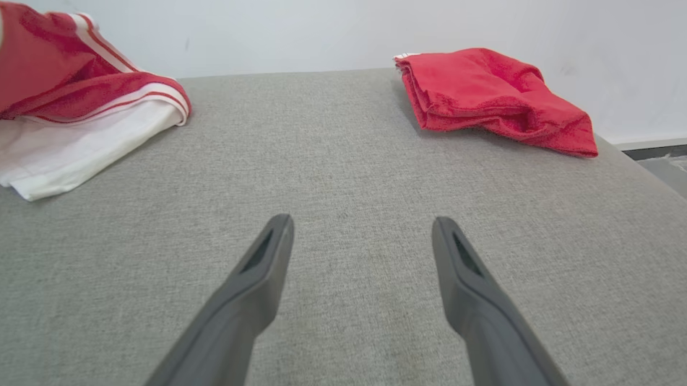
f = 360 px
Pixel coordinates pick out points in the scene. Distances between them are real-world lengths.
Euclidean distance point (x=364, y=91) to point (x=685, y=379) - 0.324 meters.
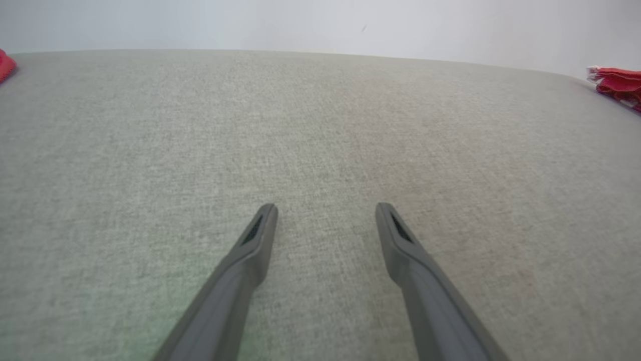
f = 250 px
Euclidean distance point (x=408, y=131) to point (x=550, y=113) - 0.173 meters.
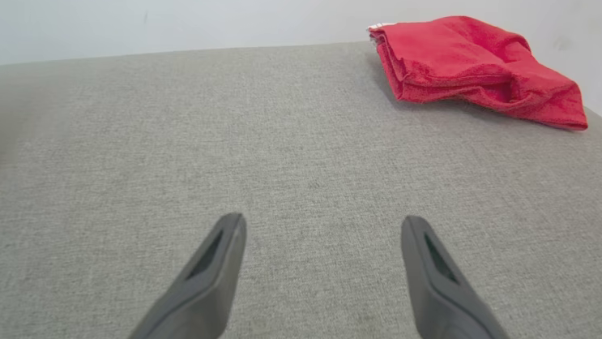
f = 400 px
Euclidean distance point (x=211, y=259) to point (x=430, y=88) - 0.249 meters.
